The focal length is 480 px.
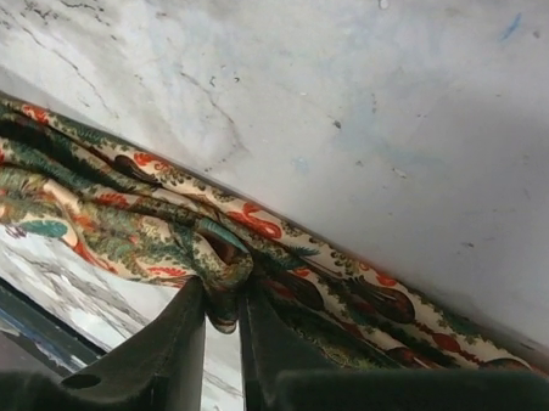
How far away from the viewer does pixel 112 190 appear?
0.440 feet

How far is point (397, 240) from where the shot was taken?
0.361 ft

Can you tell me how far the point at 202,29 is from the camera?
9.7cm

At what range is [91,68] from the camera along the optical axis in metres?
0.122

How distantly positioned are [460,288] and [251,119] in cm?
6.1

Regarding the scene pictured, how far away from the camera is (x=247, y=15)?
0.091 metres

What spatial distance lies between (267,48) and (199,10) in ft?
0.052

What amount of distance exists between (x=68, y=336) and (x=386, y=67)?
31.4cm

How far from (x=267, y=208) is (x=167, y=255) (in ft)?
0.101

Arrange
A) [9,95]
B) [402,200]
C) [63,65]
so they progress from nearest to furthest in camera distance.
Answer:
[402,200], [63,65], [9,95]

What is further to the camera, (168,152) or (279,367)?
(168,152)

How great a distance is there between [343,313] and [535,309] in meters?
0.044

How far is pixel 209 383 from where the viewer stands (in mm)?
237

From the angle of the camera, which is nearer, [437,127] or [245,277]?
[437,127]

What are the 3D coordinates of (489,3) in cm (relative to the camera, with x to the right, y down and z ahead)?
(3.1, -2.9, 7.1)

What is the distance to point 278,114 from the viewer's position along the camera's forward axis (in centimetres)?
10.3

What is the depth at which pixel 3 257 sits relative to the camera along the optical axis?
0.888 feet

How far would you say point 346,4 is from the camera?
8.1 cm

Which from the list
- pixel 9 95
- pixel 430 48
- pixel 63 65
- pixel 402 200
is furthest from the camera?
pixel 9 95

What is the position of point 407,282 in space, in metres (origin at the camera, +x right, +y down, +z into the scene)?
(0.032, 0.019, 0.118)

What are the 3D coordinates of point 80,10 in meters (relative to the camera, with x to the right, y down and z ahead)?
(-0.045, -0.046, 0.110)

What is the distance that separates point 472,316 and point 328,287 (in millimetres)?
35

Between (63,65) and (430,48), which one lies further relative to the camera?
(63,65)
